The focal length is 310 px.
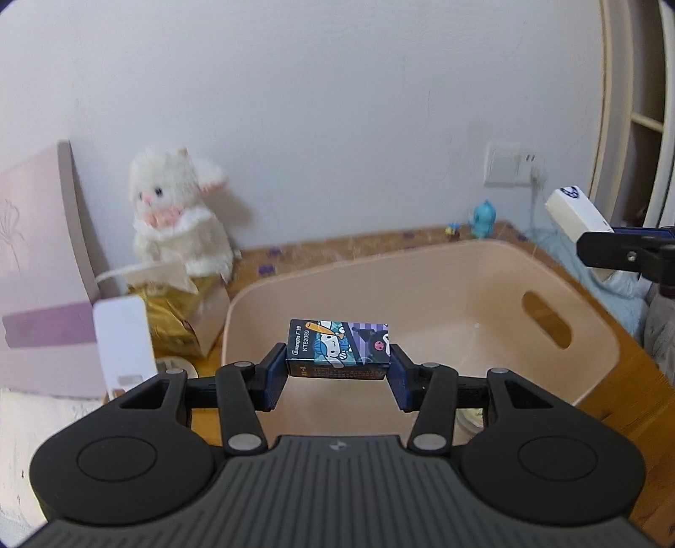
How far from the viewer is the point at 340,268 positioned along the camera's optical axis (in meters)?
0.286

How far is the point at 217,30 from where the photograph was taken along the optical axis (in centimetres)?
34.6

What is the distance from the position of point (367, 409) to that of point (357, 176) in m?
0.387

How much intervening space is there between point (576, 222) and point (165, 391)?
0.672 ft

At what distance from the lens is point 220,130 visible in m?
0.439

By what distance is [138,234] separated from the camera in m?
0.391

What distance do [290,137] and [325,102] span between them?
81 millimetres

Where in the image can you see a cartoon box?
[338,349]

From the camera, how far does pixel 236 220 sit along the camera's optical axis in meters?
0.531

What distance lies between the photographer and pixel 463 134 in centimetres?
51.2

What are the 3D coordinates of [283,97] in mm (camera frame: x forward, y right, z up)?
(431, -86, 278)

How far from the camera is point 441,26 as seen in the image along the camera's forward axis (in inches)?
15.44

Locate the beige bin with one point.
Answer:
(498, 296)

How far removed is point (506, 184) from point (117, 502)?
0.714 meters

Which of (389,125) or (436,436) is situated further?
(389,125)

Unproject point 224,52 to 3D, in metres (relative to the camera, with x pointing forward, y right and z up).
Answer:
(0.370, -0.174, 0.340)

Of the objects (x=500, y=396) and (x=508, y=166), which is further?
(x=508, y=166)

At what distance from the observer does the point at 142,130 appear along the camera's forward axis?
1.324 feet

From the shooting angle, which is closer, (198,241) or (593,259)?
(593,259)
